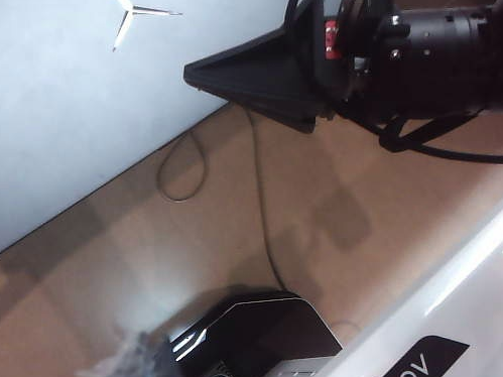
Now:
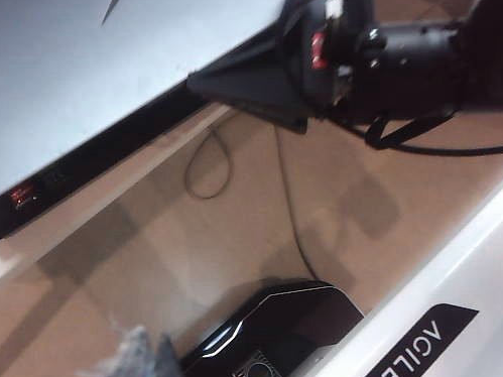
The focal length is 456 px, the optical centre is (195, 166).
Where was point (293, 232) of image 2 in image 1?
[264, 240]
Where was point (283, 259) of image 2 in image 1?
[252, 267]
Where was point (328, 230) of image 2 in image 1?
[299, 240]
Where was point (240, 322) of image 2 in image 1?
[203, 330]
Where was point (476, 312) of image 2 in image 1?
[466, 347]
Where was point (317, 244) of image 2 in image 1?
[287, 254]
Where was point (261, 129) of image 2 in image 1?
[240, 132]
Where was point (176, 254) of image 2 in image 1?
[143, 255]
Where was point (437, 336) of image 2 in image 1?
[425, 371]
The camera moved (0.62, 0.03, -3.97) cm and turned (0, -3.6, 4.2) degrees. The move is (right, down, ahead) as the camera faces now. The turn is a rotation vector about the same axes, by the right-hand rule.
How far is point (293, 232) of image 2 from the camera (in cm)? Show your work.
Same point in image 1: (264, 240)
Lens distortion: small
Corrected for the turn = (264, 240) rotated by (0, 3.6, -4.2) degrees = (299, 235)
Disparity in x = 299 - 293 = 6 px, too small to triangulate
Depth by eye: about 112.7 cm
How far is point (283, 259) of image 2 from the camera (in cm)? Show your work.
Same point in image 1: (252, 267)
Lens distortion: small
Corrected for the turn = (252, 267) rotated by (0, 3.6, -4.2) degrees = (289, 263)
Disparity in x = 289 - 283 = 6 px, too small to triangulate
Depth by eye: about 110.1 cm
